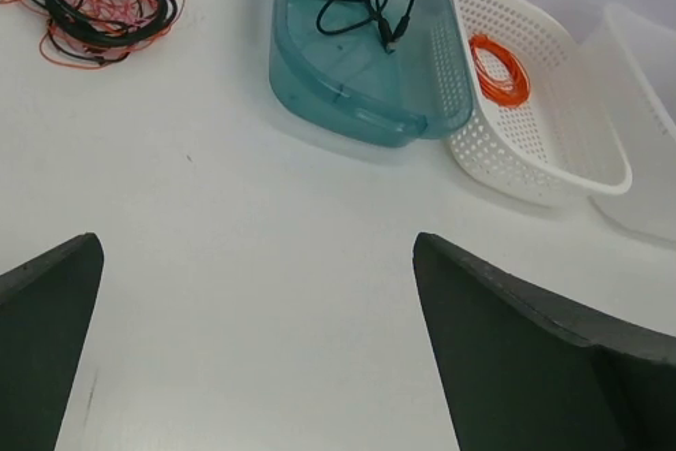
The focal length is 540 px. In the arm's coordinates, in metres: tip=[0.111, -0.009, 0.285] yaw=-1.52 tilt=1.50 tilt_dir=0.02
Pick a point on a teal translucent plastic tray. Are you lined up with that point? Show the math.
Teal translucent plastic tray: pixel (332, 90)
Where the gripper would land if lowered vertically: (107, 426)
Error right in the image: about 0.156 m
Error up in the image: about 0.299 m
Image right, in the arm's axes = (cos(yaw), sin(yaw)) = (cos(-1.52), sin(-1.52)) = (0.051, -0.999)
Image up, in the arm's axes = (-sin(yaw), cos(yaw)) = (0.999, 0.051)
Move = error right * image right + error up * image up = 0.156 * (0.051, -0.999) + 0.299 * (0.999, 0.051) = (0.307, -0.141) m
New position = tip + move = (0.111, -0.009) + (0.307, -0.141) = (0.418, -0.150) m
Distance to move = sqrt(0.307^2 + (-0.141)^2) = 0.338 m
Lined up (within 0.02 m)? 0.338 >= 0.02, so no
